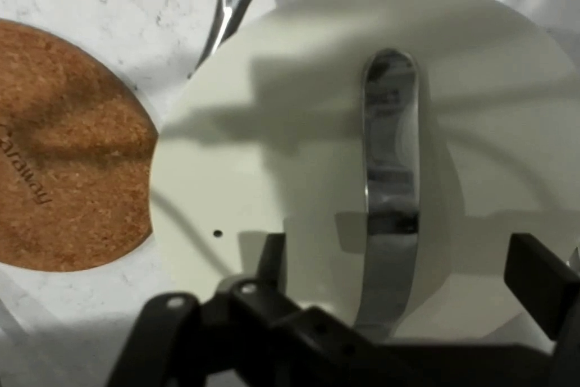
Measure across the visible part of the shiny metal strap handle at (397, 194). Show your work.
Real size ≈ 1.8 cm
Opposite edges: (367, 194), (417, 195)
Apparent size = √((417 - 367)² + (195 - 194)²) = 50 px
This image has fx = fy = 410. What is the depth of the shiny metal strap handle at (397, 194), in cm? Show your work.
Depth = focal length × real size / apparent size = 410 × 1.8 / 50 = 14.8 cm
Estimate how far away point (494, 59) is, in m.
0.157
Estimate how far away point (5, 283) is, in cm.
32.7
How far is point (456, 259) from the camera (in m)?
0.194
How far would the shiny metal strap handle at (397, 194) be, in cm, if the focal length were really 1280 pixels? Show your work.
Depth = focal length × real size / apparent size = 1280 × 1.8 / 50 = 46.1 cm
